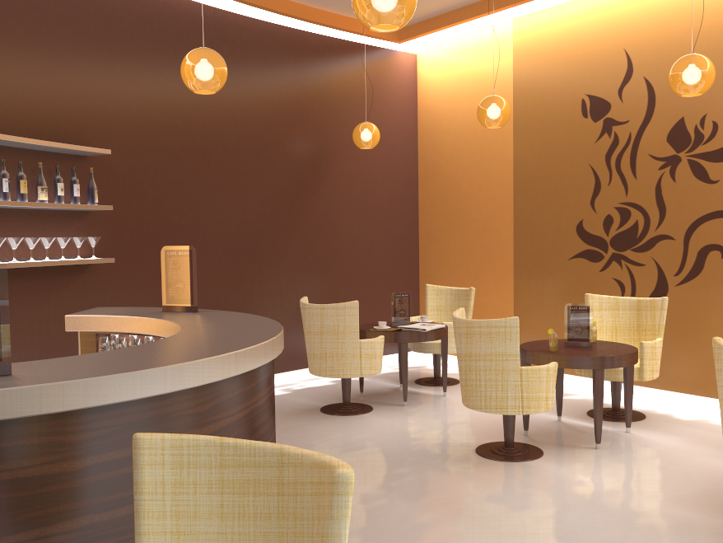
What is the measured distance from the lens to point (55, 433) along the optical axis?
242cm

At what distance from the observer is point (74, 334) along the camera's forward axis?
5.86 m

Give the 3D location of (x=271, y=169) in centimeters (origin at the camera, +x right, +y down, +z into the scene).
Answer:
(-95, -108, 770)

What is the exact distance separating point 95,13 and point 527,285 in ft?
16.2

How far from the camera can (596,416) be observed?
5219mm

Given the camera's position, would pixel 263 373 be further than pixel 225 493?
Yes

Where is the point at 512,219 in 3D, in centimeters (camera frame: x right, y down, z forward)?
(166, -57, 801)

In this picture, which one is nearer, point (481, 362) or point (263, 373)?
point (263, 373)

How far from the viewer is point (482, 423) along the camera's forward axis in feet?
19.7

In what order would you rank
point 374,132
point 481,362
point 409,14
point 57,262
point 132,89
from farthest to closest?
1. point 374,132
2. point 132,89
3. point 57,262
4. point 481,362
5. point 409,14

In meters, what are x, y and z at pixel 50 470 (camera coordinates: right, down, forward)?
(-1.03, 0.66, 2.41)

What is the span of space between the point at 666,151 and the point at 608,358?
242cm

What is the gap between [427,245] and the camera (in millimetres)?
9082

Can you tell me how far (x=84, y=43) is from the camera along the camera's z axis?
5937 millimetres

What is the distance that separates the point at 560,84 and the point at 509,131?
775 mm

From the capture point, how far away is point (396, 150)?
29.3ft

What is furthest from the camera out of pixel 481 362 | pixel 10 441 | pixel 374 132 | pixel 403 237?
pixel 403 237

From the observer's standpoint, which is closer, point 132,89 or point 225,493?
point 225,493

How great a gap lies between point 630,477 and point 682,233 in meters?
2.76

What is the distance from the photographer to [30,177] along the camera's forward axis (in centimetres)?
547

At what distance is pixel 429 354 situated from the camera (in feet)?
30.5

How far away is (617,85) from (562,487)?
4.15 metres

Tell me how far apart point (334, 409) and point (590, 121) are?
3.75 metres
